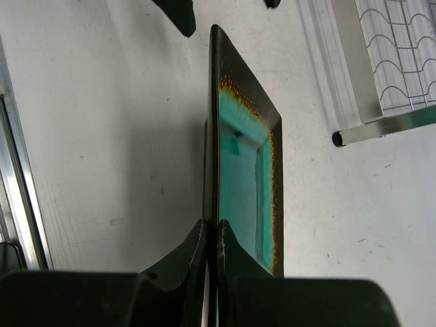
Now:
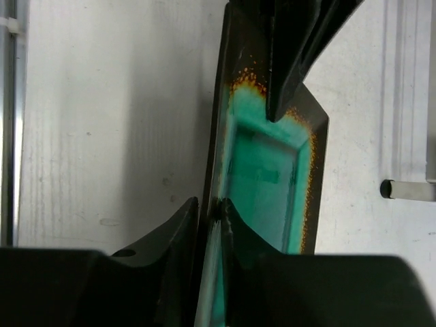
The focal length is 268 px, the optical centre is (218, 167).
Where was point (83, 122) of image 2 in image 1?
[75, 148]
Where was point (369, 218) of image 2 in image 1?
[330, 166]
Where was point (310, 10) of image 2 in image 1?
moved
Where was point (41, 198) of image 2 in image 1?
[58, 216]
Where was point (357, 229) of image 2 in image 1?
[322, 177]
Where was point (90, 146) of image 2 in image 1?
[86, 165]
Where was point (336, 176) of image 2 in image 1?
[292, 139]
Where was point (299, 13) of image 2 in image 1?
moved
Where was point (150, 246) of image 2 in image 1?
on the gripper
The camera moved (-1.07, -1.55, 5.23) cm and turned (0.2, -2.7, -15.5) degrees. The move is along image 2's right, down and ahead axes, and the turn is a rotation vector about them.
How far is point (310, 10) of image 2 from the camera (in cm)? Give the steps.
Same point in image 1: it moved, so can't triangulate
Estimated depth ~ 11.6 cm
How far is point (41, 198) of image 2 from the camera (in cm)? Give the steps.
Same point in image 1: (58, 216)
Lens distortion: small
Corrected for the turn = (58, 216) rotated by (-0.2, 2.7, 15.5) degrees = (67, 174)
Shift in x = 67 - 41 = 26 px
Pixels from centre = 67 - 218 = -151 px
Depth = (focal length * move right - pixels from centre * move ahead) / shift = (268 * (-1.07) - (-151) * 5.23) / 26 = (-286.76 - (-789.73)) / 26 = 502.97 / 26 = 19.3 cm
